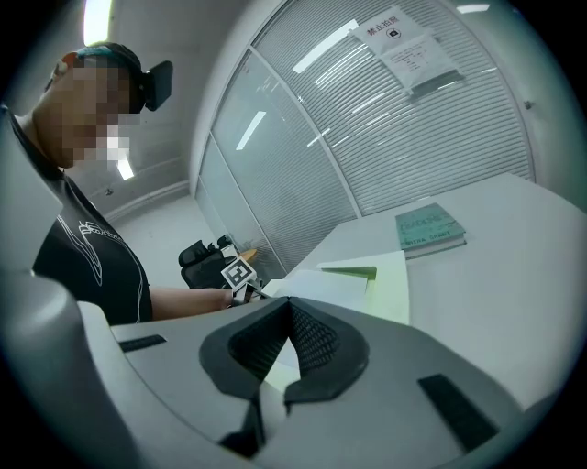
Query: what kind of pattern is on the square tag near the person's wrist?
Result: a black and white blocky marker pattern
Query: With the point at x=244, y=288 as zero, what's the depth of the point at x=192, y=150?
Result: 161.0 cm
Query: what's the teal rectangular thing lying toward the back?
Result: a book
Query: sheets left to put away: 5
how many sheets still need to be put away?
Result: there are 5 sheets left to put away.
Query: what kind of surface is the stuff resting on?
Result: a white table
